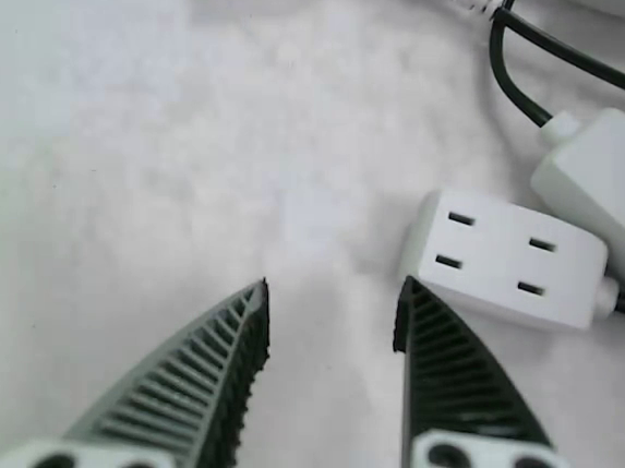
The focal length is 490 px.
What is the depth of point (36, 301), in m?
0.17
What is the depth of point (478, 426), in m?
0.08
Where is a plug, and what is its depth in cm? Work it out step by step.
Position in the image: (496, 258)
Endpoints: (497, 316), (529, 209)
Size in pixels = √((529 − 497)² + (316 − 209)²) = 112 px
Real size ≈ 3.0 cm
Depth = focal length × real size ÷ size in pixels = 490 × 3.0 ÷ 112 = 13.1 cm
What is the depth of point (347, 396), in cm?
14.8
